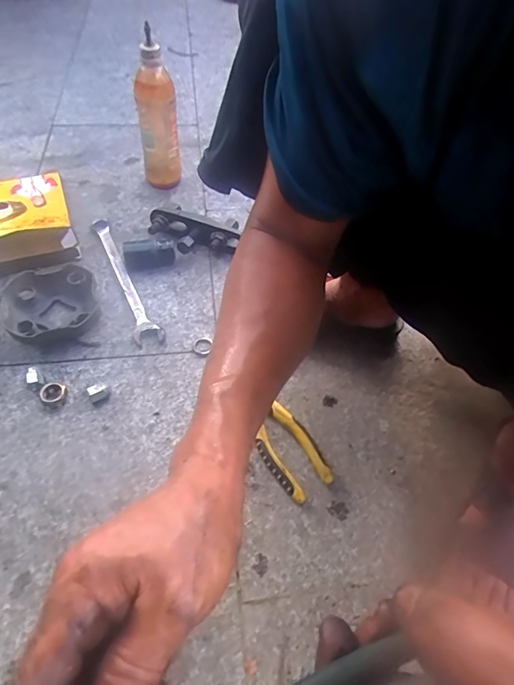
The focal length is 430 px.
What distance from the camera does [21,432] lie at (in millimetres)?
493

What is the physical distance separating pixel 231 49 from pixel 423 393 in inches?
44.54

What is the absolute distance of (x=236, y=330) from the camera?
0.292 m

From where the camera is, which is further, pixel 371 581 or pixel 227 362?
pixel 371 581

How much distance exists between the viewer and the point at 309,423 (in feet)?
1.719

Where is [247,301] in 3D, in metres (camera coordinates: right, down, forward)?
(-0.007, -0.029, 0.302)

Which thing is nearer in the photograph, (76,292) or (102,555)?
(102,555)

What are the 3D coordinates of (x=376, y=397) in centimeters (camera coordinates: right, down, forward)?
(15.6, 7.2, 55.8)

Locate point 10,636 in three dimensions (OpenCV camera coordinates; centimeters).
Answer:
(-22.0, 26.3, 38.1)

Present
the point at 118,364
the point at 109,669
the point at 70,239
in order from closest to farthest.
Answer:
the point at 109,669 < the point at 118,364 < the point at 70,239

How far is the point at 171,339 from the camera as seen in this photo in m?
0.585

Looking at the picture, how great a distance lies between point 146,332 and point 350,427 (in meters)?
0.298

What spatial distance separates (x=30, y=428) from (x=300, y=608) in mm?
353

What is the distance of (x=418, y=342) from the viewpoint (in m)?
0.611

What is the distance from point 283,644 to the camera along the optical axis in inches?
15.50

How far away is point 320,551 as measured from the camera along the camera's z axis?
44.4cm

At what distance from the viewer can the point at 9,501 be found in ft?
1.474

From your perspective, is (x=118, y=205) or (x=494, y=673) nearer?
(x=494, y=673)

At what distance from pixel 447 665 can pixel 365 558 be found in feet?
1.040

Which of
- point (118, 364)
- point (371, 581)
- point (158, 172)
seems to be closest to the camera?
point (371, 581)

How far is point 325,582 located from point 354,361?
0.927 feet

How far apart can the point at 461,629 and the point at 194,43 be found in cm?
131.3

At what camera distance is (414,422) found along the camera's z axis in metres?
0.540
